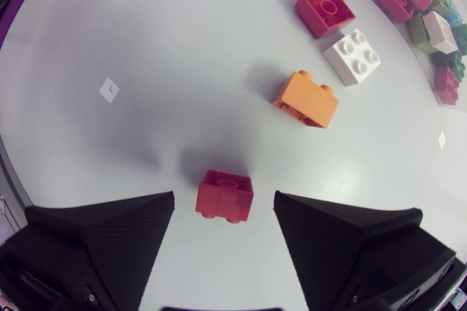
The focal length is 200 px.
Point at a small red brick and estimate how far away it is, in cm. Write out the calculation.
Pixel: (225, 194)
Opposite edges: (197, 191), (251, 202)
Apparent size = √((251 - 197)² + (202 - 191)²) = 55 px
Actual size ≈ 3.1 cm
Depth = focal length · actual size / apparent size = 200 · 3.1 / 55 = 11.3 cm
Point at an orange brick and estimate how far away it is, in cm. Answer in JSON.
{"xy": [309, 98], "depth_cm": 9.9}
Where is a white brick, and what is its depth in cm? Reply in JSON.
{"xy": [351, 56], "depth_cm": 10.3}
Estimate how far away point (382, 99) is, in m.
0.123
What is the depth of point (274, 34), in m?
0.123
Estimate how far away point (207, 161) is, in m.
0.139
